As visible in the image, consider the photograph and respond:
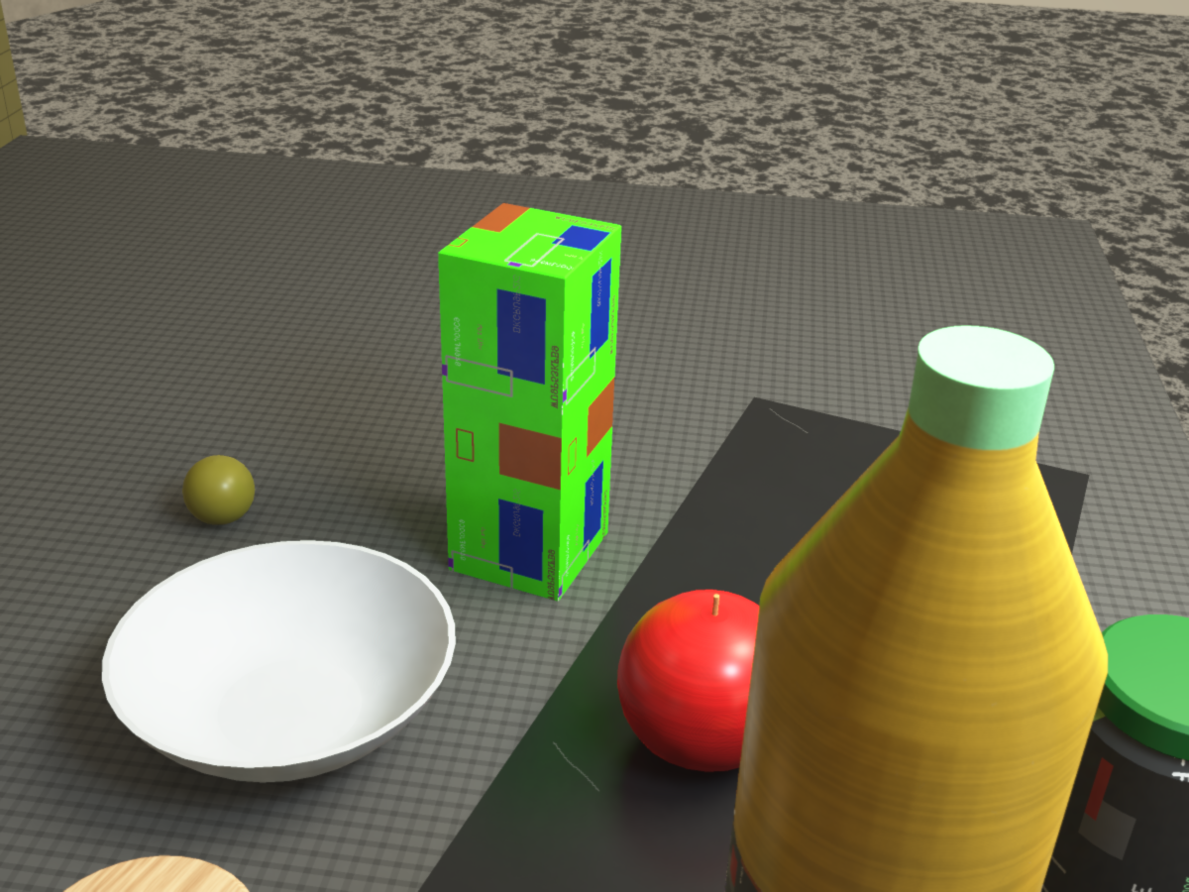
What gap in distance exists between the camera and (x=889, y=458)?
32.3 cm

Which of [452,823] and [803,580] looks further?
[452,823]

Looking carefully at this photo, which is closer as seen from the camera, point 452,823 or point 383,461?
point 452,823

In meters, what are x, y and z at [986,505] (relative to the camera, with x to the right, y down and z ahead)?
(0.089, 0.014, 0.307)

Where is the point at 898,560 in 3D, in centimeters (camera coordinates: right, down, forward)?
(7.1, 2.7, 31.3)

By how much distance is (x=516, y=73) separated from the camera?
12.442ft

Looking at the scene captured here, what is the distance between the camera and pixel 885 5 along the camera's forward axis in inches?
180.78

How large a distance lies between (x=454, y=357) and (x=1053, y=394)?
1.543 feet

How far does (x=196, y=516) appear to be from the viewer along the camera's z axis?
761 millimetres

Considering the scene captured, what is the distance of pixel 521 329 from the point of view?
0.646 m

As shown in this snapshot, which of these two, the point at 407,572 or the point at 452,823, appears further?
the point at 407,572

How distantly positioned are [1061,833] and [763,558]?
10.88 inches

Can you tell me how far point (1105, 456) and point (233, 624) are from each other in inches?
21.72

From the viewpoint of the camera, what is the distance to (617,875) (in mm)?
567

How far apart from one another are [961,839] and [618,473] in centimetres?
51.7

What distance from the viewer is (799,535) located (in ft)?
2.562

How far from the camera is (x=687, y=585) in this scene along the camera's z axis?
73.8cm
